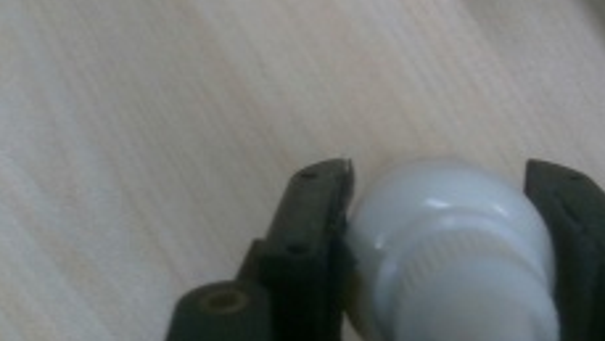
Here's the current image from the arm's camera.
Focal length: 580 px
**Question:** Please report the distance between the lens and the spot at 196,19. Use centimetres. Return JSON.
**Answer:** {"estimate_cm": 12.7}

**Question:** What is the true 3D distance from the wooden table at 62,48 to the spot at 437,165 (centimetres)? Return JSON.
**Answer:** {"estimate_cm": 8.9}

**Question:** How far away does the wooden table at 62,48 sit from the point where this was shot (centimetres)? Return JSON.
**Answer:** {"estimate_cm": 13.2}

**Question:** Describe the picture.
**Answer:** A white bottle-like object with a ridged cap sits between two dark gripper fingers above a pale wood-grain surface.

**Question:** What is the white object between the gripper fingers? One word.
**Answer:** Bottle

